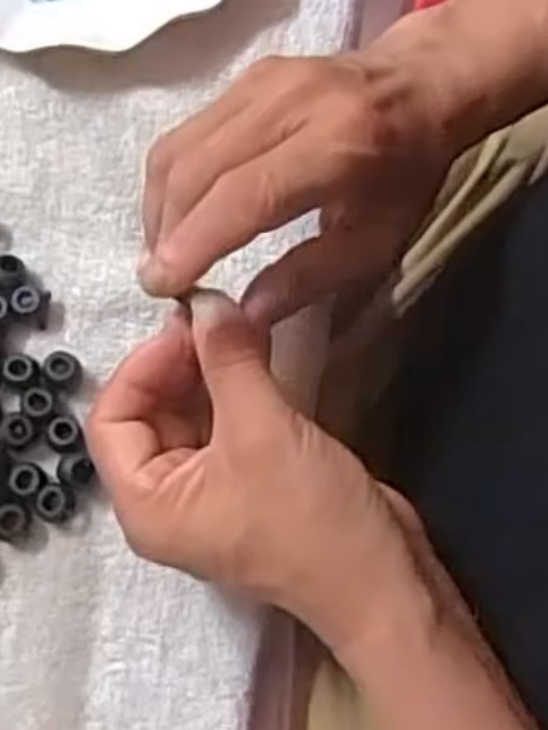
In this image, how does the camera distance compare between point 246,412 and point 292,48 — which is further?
point 292,48

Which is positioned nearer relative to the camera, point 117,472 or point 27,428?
point 117,472

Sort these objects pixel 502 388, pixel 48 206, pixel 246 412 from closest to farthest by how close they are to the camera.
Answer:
pixel 246 412
pixel 48 206
pixel 502 388

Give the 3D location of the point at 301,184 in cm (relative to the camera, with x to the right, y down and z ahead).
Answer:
(0.8, -5.6, 30.9)

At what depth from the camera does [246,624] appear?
379 millimetres

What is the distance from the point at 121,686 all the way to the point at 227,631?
0.045 m

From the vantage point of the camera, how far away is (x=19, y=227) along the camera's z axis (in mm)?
423

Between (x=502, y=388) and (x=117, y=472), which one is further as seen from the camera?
(x=502, y=388)

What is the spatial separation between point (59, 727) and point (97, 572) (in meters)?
0.058

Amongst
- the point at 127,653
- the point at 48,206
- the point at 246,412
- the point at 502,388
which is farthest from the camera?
the point at 502,388

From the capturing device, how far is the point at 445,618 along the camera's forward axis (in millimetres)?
322

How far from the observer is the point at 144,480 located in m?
0.331

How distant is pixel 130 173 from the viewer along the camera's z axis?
0.431 metres

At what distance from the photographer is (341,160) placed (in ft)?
1.017

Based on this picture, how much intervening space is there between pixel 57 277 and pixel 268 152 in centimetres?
14.0

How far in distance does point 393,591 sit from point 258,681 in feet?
0.306

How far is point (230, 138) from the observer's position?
322mm

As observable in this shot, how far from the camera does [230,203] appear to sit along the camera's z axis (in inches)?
12.12

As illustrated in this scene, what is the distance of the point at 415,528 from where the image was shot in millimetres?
343

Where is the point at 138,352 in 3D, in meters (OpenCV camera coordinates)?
(-0.048, -0.004, 0.346)

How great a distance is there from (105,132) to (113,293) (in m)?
0.076

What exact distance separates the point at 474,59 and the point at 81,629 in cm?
26.2

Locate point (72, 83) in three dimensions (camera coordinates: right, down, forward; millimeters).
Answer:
(-90, -125, 434)
